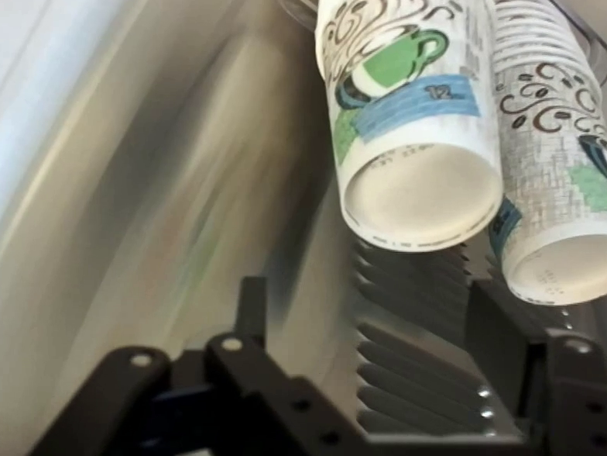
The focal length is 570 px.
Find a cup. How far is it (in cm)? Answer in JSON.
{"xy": [564, 238], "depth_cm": 25.1}
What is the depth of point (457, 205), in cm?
22.6
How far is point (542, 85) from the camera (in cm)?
30.0
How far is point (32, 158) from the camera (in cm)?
23.2
